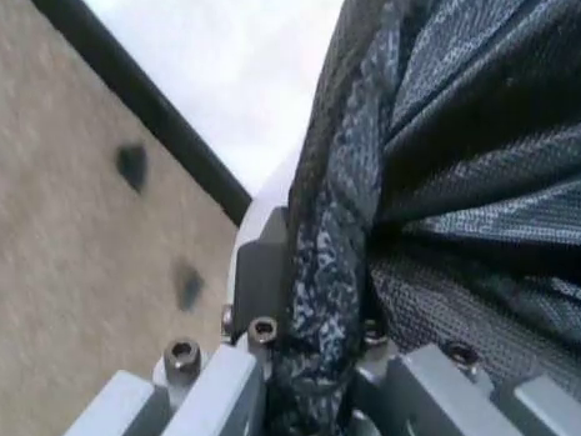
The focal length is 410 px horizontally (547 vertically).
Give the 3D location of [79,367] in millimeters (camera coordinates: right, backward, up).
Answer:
(-220, -400, -117)

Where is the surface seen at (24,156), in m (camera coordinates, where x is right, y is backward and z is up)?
(-0.266, -0.383, 0.046)

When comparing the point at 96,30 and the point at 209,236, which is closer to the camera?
the point at 96,30

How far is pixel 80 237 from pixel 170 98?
15.9cm

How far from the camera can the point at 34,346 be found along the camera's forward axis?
368 mm

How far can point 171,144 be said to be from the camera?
0.519 meters

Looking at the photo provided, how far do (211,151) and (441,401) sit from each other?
18.83 inches

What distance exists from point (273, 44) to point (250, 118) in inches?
3.45

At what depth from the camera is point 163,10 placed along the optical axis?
396 millimetres

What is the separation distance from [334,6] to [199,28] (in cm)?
13.6

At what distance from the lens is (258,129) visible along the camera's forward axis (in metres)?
0.481

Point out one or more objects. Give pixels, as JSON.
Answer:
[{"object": "garbage bag", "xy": [325, 306]}]

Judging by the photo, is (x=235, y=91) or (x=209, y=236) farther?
(x=209, y=236)

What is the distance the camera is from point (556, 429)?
7.4 centimetres

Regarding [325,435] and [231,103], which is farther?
[231,103]

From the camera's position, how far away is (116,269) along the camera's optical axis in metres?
0.449

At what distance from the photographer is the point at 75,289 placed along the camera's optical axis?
0.409 m

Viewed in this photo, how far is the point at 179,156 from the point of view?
1.741ft
